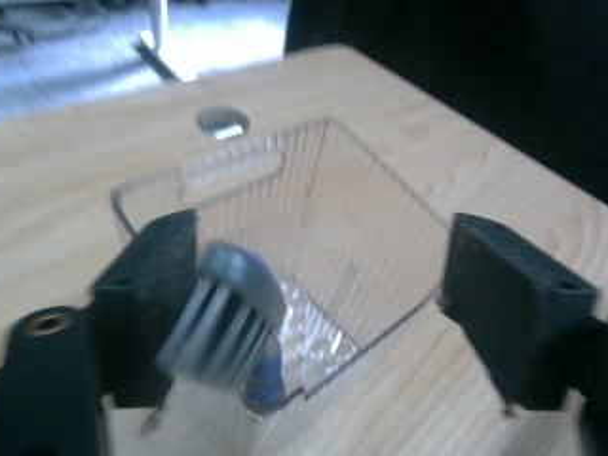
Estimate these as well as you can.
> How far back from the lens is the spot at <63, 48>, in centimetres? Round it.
Roughly 153 centimetres from the viewpoint.
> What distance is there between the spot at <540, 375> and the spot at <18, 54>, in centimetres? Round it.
Around 187 centimetres, point to point.
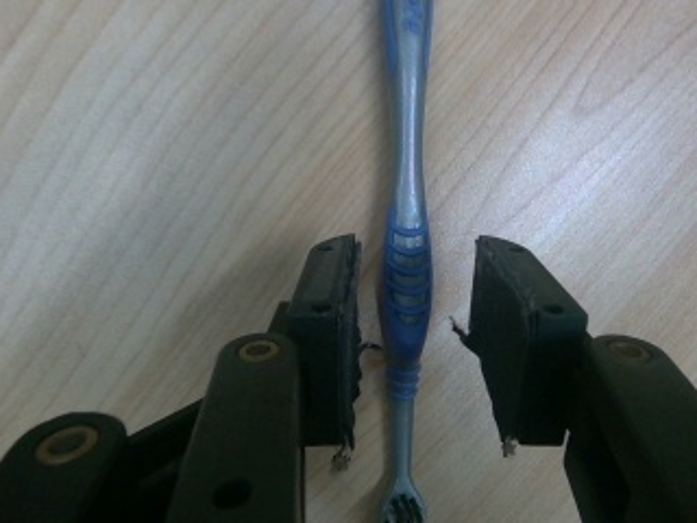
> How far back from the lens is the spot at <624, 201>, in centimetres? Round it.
Roughly 13 centimetres from the viewpoint.
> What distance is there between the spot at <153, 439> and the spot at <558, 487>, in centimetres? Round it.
Around 12 centimetres, point to point.
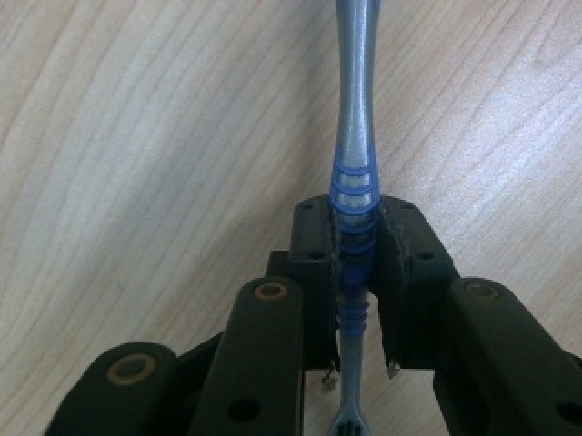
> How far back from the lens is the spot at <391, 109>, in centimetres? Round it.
Roughly 12 centimetres from the viewpoint.
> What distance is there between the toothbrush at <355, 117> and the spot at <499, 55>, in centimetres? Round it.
Around 7 centimetres, point to point.
